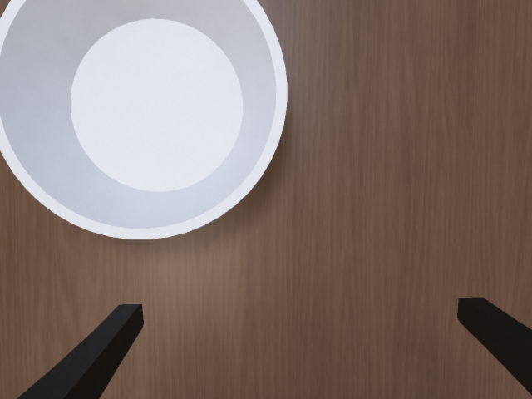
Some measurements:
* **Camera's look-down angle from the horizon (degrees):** 87°
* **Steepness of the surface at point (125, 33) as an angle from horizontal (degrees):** 0°
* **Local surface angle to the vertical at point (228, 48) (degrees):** 29°
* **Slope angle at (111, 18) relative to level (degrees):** 61°
